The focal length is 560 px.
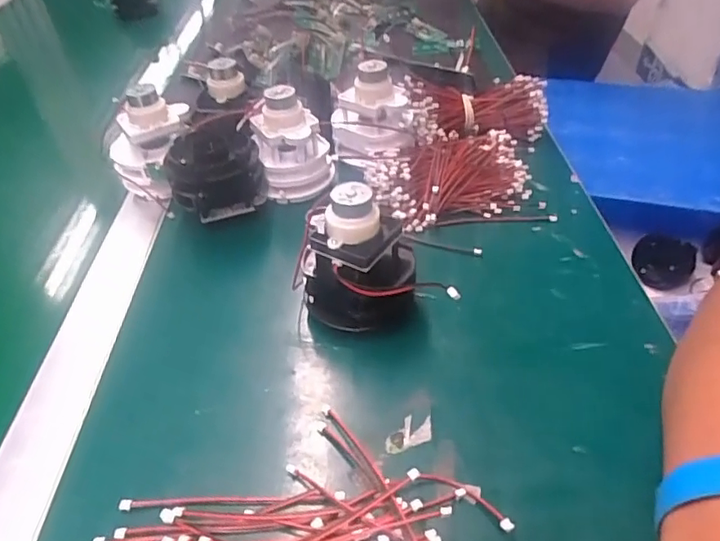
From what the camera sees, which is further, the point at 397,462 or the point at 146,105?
the point at 146,105

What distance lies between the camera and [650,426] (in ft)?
0.948

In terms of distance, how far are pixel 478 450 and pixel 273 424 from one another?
0.360 feet

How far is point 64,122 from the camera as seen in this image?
1.248m

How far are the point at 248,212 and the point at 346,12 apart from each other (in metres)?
0.449

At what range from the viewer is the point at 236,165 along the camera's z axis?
1.325 ft

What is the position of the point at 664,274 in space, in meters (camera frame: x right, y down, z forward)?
(0.402, 0.005, 0.737)

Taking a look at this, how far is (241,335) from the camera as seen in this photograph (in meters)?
0.352

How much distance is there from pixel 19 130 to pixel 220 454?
1238 millimetres

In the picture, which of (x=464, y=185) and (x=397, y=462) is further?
(x=464, y=185)

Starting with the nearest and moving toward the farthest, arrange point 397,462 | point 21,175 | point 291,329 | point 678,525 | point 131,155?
1. point 678,525
2. point 397,462
3. point 291,329
4. point 131,155
5. point 21,175

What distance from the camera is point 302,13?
71.1 cm

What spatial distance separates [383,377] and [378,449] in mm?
45

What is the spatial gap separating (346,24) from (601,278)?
535mm

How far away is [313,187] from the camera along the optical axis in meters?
0.450

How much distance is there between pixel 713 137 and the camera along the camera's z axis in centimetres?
82.5

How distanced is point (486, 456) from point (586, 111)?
800 millimetres

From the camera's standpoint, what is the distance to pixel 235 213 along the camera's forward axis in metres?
0.436

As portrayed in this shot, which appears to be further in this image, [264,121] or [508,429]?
[264,121]

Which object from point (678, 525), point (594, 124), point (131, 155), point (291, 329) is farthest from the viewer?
point (594, 124)

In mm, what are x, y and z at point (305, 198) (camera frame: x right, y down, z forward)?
(-44, -58, 451)

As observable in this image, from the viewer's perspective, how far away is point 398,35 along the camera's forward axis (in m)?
0.742

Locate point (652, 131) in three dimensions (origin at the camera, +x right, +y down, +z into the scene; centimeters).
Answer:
(45.1, -21.5, 86.2)
